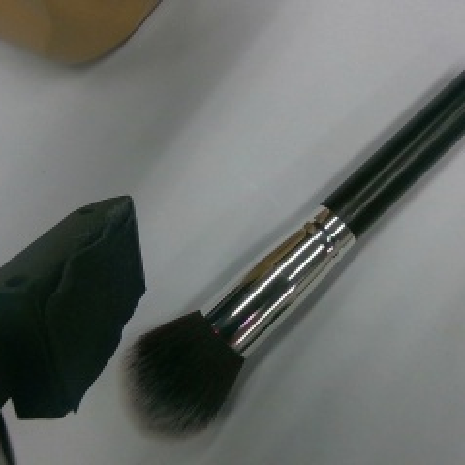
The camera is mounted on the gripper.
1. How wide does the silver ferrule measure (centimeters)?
1.7 centimetres
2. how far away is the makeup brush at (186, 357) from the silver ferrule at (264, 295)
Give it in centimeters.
2.8 centimetres
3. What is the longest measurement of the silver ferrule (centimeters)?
5.1 centimetres
